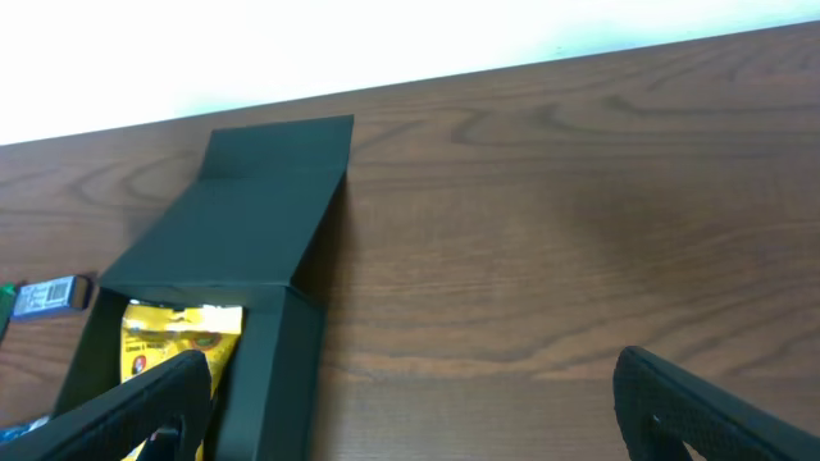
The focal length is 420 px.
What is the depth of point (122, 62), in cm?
52.2
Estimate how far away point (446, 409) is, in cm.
35.0
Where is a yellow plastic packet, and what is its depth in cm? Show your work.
Position in the image: (163, 332)
Edge pixels: (121, 346), (231, 351)
Size in pixels = sqrt((231 - 121)^2 + (351 - 346)^2) = 110 px
True size ≈ 10.6 cm
Distance from the camera = focal length * true size / size in pixels = 420 * 10.6 / 110 = 40.5 cm
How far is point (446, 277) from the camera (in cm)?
40.1
